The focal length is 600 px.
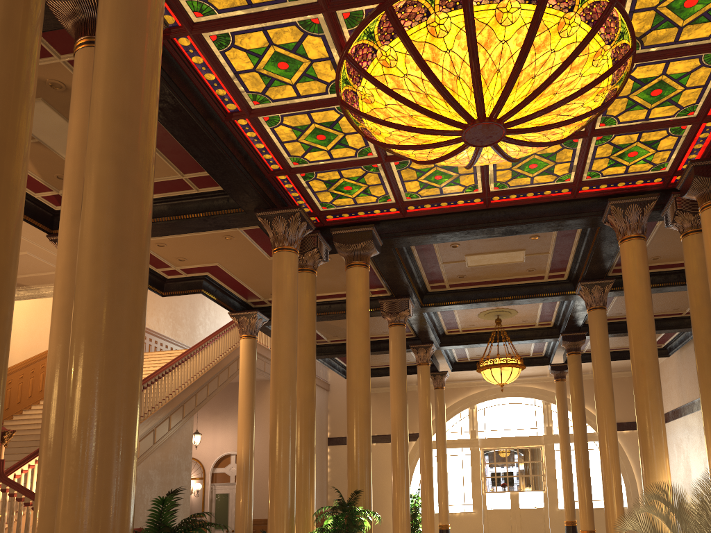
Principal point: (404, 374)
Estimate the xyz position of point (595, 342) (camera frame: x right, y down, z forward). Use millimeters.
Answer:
(3667, -602, 11533)

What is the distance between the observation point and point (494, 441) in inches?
944

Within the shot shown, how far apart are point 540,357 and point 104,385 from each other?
701 inches

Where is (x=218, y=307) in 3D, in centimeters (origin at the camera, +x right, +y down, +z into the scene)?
(-748, -270, 2434)

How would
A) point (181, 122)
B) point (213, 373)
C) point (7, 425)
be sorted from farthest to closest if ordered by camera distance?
1. point (213, 373)
2. point (7, 425)
3. point (181, 122)

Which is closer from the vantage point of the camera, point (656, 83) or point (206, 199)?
point (656, 83)

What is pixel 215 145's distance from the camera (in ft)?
22.0

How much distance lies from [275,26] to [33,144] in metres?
3.60

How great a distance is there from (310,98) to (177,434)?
935 centimetres

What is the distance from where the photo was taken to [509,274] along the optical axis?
12.0 metres

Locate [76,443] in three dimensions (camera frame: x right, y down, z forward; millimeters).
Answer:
(-1572, 337, 2910)

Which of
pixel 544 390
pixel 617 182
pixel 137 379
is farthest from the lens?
pixel 544 390

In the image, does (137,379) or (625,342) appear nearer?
(137,379)

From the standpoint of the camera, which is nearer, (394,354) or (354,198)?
(354,198)

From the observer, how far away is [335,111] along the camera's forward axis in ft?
21.8

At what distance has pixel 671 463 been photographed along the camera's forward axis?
20.6 meters

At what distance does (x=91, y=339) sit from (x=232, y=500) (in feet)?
56.1

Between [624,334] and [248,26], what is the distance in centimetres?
1299

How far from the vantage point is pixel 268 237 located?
32.4 feet

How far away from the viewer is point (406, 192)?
335 inches

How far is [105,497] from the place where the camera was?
9.50ft

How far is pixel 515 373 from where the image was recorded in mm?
14178

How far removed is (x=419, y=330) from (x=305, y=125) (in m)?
8.24
